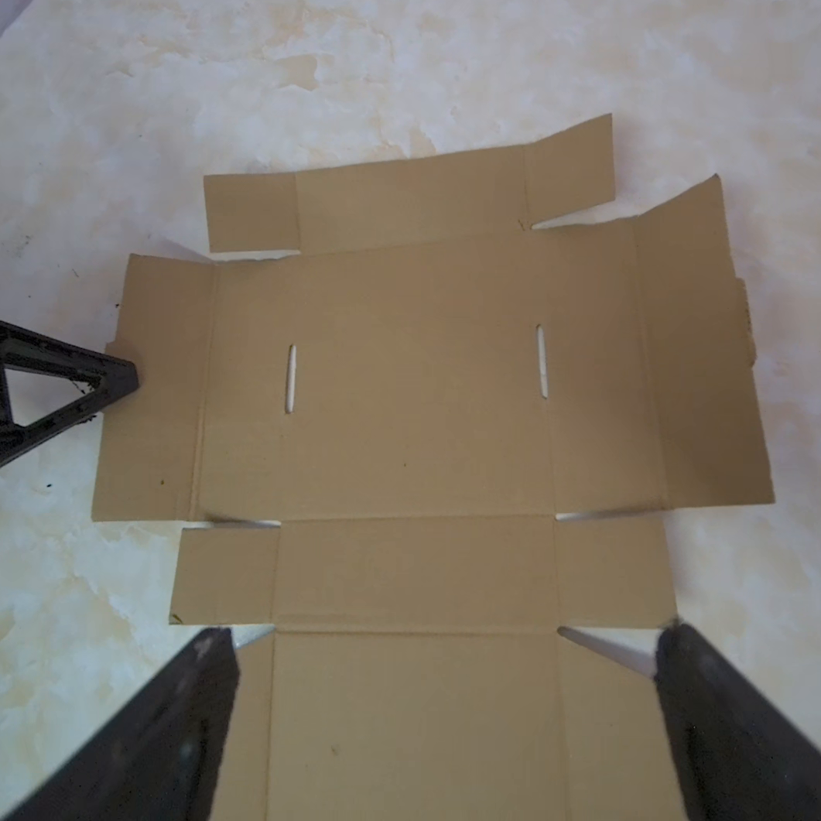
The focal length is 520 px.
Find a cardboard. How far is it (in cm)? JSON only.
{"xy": [432, 385], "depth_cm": 29.5}
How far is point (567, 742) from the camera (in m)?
0.239
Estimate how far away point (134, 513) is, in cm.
28.4
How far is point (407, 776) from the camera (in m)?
0.246
